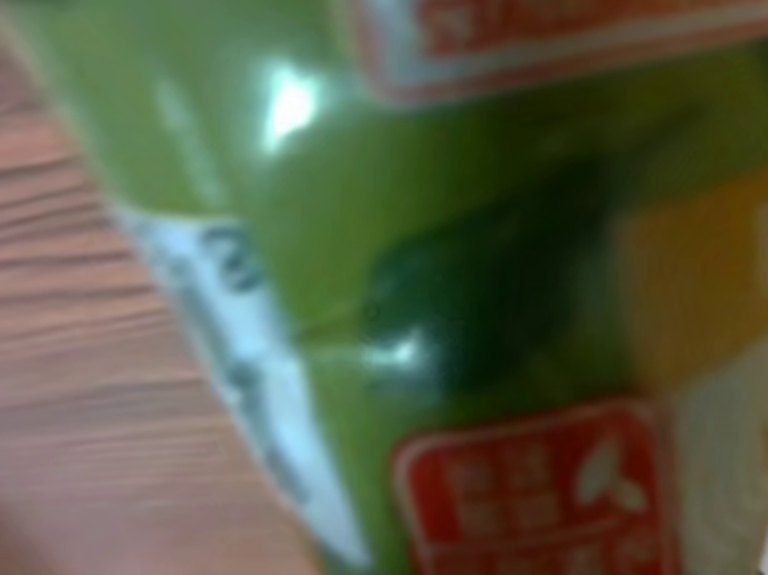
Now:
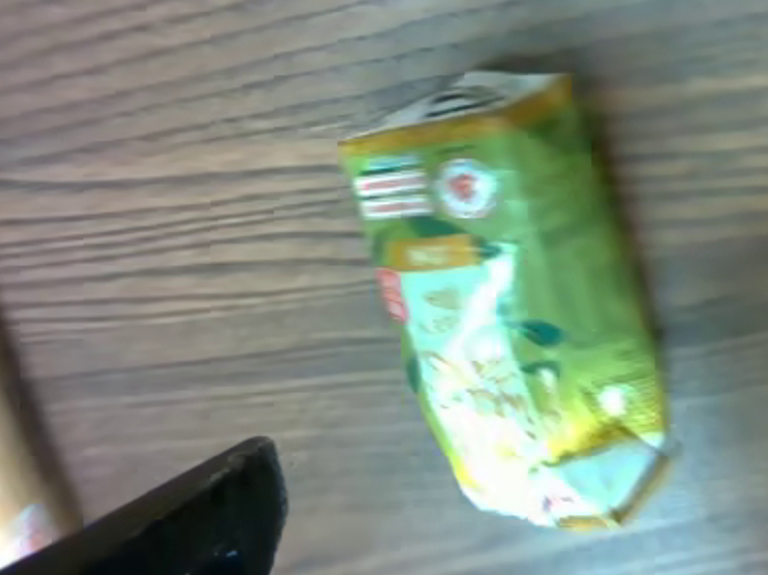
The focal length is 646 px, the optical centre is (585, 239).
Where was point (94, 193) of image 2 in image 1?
out of view
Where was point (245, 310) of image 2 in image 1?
[15, 354]
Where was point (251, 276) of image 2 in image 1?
out of view
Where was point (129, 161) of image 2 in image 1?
out of view
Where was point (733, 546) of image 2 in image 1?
out of view
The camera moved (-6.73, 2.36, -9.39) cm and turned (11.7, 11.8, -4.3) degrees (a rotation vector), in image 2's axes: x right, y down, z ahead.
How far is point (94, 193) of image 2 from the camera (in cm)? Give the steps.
In image 1: out of view, so can't triangulate
Depth ~ 20.6 cm
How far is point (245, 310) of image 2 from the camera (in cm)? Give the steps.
In image 1: (15, 354)
Lens distortion: too large to triangulate
Depth ~ 21.9 cm
